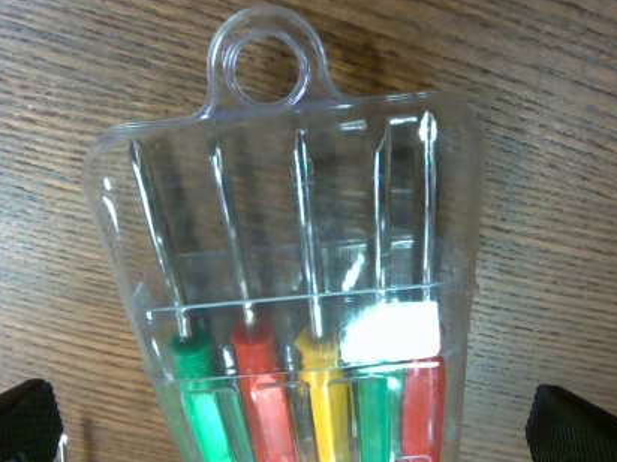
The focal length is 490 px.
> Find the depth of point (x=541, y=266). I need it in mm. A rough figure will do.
Approx. 118 mm.
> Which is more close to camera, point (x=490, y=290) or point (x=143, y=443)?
Point (x=490, y=290).
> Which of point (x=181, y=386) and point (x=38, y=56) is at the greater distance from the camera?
Point (x=181, y=386).
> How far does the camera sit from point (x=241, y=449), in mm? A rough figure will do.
Approx. 133 mm.
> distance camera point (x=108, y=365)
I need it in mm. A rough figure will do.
Approx. 134 mm.
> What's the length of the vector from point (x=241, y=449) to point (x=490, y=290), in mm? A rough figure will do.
Approx. 79 mm.
